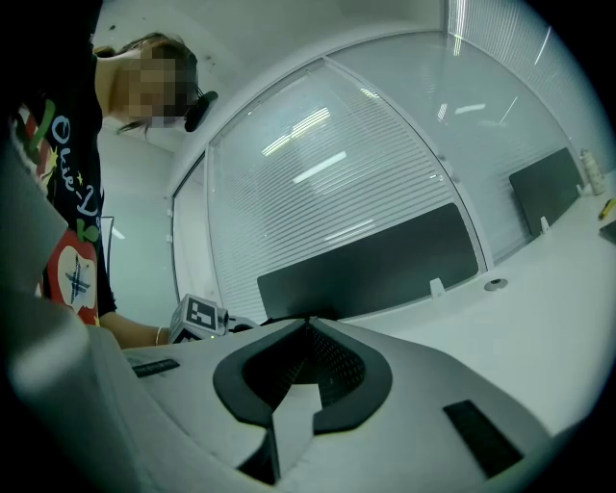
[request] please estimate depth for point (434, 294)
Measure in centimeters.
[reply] 33.3 cm
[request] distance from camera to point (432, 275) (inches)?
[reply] 13.8 in
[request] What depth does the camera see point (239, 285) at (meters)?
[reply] 0.716 m
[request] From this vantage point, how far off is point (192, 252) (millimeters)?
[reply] 1253 mm
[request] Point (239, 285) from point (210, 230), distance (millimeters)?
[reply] 451 mm
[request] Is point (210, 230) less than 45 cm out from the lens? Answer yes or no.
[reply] no
